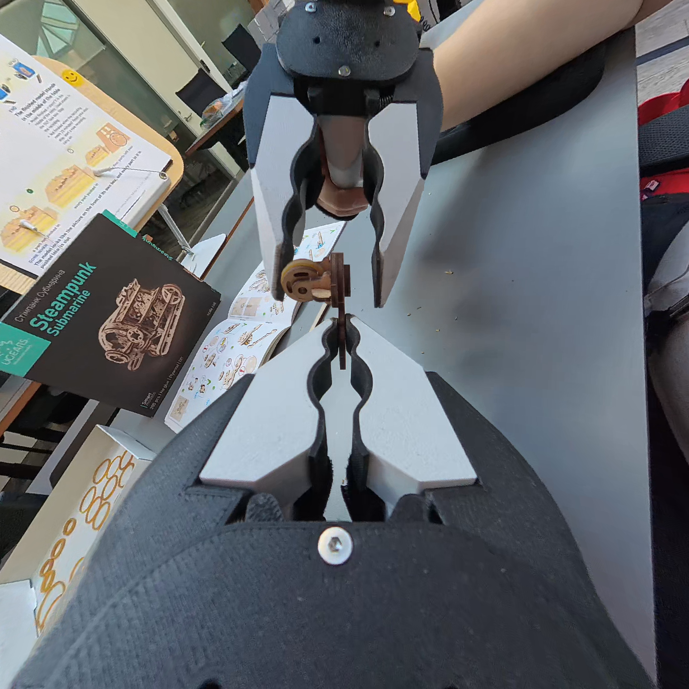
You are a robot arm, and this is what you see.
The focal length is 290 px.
Query: From where the camera is, is the instruction board at (67, 149) the more distant one compared to the open instruction booklet at (231, 346)? Write 1 for yes and 0 for no.
Result: 1
Query: From where the camera is, is the grey table at (522, 335) the more distant one compared to the black kit box at (112, 317)? Write 1 for yes and 0 for no.
Result: 0
Query: From where the camera is, is the dark round disc at (341, 346) the more distant one compared to point (479, 296)? Write 1 for yes and 0 for no.
Result: 0
Query: From where the camera is, is point (608, 540) the more distant one compared to point (538, 182)? Write 1 for yes and 0 for no.
Result: 0
Query: From where the camera is, is point (101, 318) the more distant one compared to point (298, 484)? Write 1 for yes and 0 for no.
Result: 1
Query: From where the camera is, is point (375, 156) the more distant one compared to point (1, 167)? Write 1 for yes and 0 for no.
Result: 0
Query: Distance from the grey table at (522, 335) to the black kit box at (112, 317) in centimeters?
Result: 42
